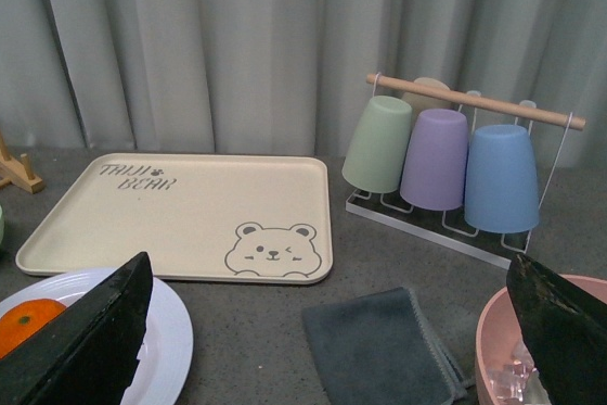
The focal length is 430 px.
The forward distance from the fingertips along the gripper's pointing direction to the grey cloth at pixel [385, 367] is 0.166 m.
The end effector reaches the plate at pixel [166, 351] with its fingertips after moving 0.115 m left, 0.264 m down and 0.172 m forward.
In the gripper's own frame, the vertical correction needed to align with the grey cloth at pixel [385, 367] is 0.278 m down.
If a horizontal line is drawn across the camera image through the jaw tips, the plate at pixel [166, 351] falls below it.
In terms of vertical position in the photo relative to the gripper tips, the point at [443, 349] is further down.
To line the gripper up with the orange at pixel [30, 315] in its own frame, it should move 0.226 m left and 0.224 m down.
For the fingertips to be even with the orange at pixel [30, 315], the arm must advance 0.176 m.
